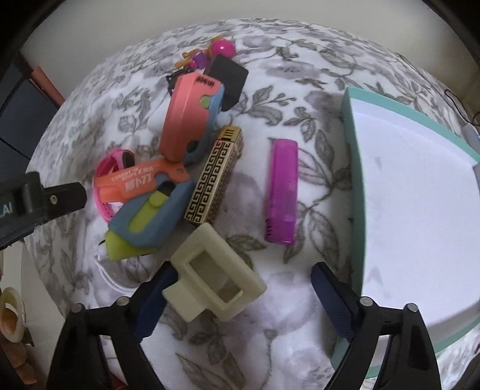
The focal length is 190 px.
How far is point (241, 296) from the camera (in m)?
0.090
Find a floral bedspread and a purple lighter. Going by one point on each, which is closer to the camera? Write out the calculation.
Floral bedspread: at (279, 344), depth ≈ 10.3 cm
Purple lighter: at (284, 164), depth ≈ 13.2 cm
Depths: 10.3 < 13.2
Closer to the camera: floral bedspread
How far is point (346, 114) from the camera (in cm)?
12.7
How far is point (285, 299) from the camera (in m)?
0.113
